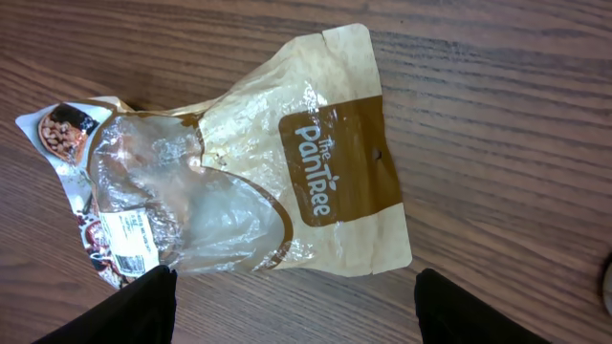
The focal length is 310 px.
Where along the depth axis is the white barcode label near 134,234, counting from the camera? 0.202m
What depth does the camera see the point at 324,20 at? 0.190m
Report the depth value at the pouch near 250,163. 0.177m
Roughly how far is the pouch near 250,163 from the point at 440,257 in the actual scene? 0.134m
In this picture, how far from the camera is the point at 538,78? 0.174m
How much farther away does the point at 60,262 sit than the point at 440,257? 0.059m
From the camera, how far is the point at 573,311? 0.188m
